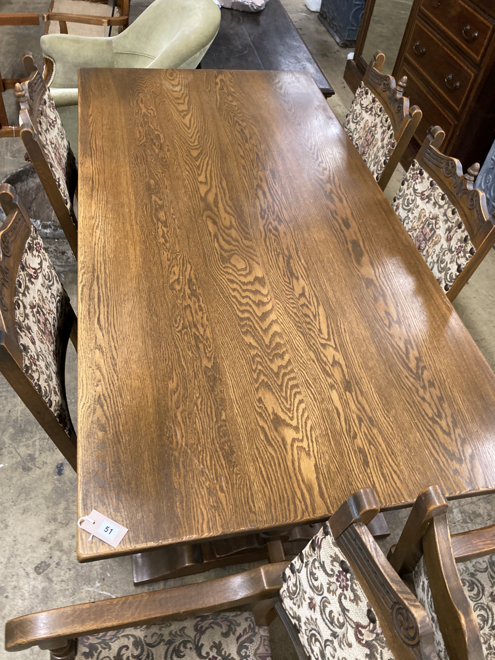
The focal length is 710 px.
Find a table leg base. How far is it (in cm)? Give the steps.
Position in the image: (225, 553)
Edge pixels: (134, 569), (385, 521)
Apparent size = sqrt((385 - 134)**2 + (569 - 521)**2) = 256 px
Actual size ~ 67.6 cm
Depth = focal length * actual size / apparent size = 710 * 67.6 / 256 = 187.5 cm
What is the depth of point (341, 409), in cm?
149.1
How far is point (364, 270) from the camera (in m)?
1.757
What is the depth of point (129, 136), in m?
2.032
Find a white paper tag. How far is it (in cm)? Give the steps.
Position in the image: (103, 528)
Edge pixels: (79, 518), (123, 537)
Apparent size = sqrt((123 - 79)**2 + (537 - 518)**2) = 48 px
Actual size ~ 8.7 cm
Depth = focal length * actual size / apparent size = 710 * 8.7 / 48 = 128.7 cm
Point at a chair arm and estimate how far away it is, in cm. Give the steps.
Position in the image: (142, 609)
Edge pixels: (5, 637), (280, 579)
Apparent size = sqrt((280 - 5)**2 + (637 - 579)**2) = 281 px
Actual size ~ 51.1 cm
Depth = focal length * actual size / apparent size = 710 * 51.1 / 281 = 129.1 cm
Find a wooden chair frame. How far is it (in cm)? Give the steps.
Position in the image: (37, 152)
Edge pixels: (25, 55), (76, 256)
Apparent size = sqrt((76 - 25)**2 + (256 - 55)**2) = 207 px
Actual size ~ 55.7 cm
Depth = focal length * actual size / apparent size = 710 * 55.7 / 207 = 191.0 cm
